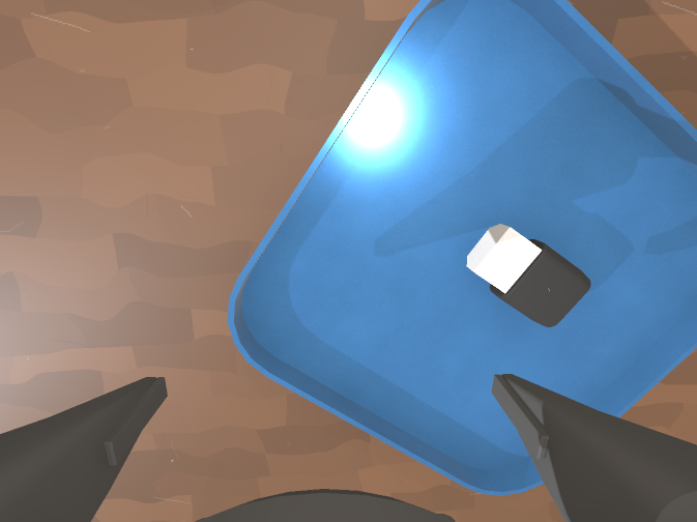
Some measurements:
Q: is the camera less than 43 cm away from the spot at (448, 461)
A: yep
Q: closer to camera: the spot at (420, 436) or the plug at (528, 274)?
A: the plug at (528, 274)
Q: Checking: how far is the tray at (430, 190) from my camera right now?
A: 14.0 cm
Q: What's the depth to the spot at (390, 157)?
A: 13.6 cm
Q: The spot at (422, 23) further away than the spot at (506, 359)?
A: nope
Q: the depth at the spot at (123, 160)?
A: 13.5 cm
Q: Give the depth of the spot at (545, 351) relative to the camera.
A: 16.4 cm
Q: distance from the tray at (430, 190) to the plug at (528, 274)?
A: 5.2 cm
